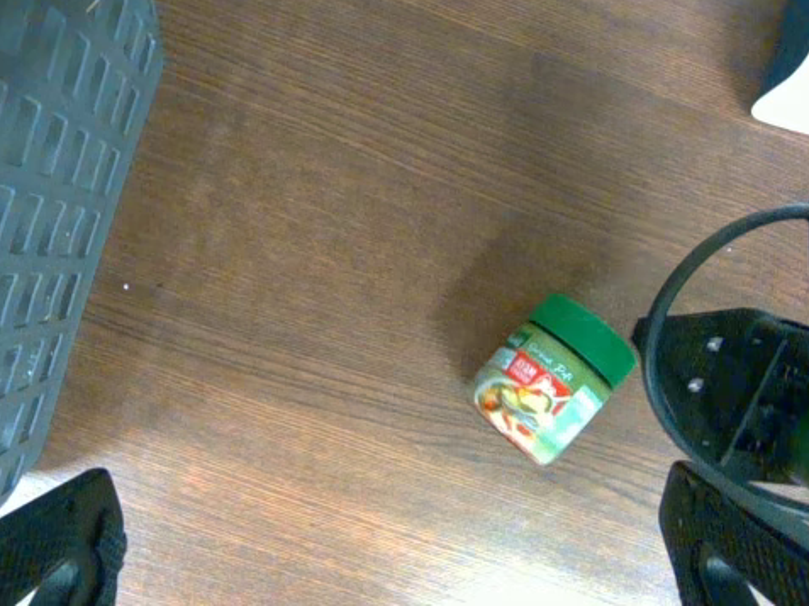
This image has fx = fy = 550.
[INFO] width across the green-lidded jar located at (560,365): 8.3 centimeters.
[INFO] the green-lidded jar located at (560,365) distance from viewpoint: 30.2 centimeters.
